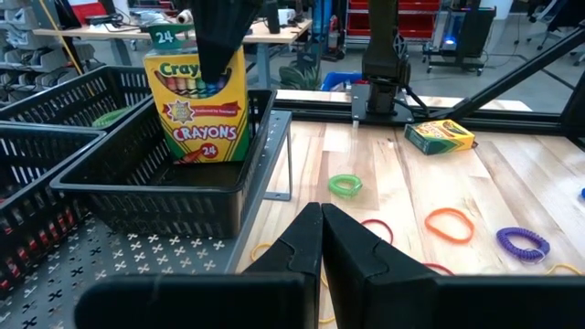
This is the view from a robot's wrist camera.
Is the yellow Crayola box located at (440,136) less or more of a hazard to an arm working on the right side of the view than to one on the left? more
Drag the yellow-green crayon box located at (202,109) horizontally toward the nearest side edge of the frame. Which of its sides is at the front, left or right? left
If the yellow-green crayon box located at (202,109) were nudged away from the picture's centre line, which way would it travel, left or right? left
